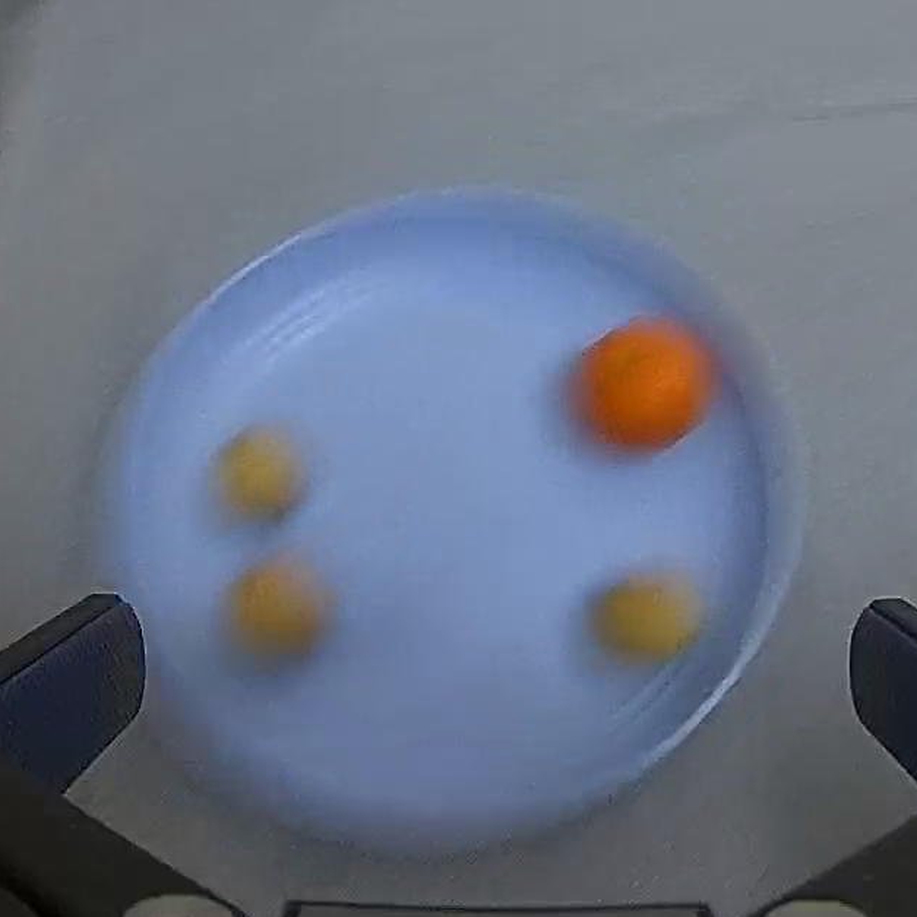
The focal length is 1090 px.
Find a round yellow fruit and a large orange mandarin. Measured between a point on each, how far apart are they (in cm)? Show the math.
Round yellow fruit: at (645, 617), depth ~ 28.4 cm
Large orange mandarin: at (645, 379), depth ~ 30.8 cm
Gap in the image plane ~ 6.3 cm
Depth gap = 30.8 - 28.4 = 2.4 cm
Straight-line distance = sqrt(gap in the image plane**2 + depth gap**2) = sqrt(6.3**2 + 2.4**2) = 6.7 cm
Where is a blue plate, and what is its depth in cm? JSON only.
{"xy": [408, 340], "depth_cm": 34.4}
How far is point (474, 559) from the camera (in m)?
0.309
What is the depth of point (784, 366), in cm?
34.2
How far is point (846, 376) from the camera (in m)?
0.338
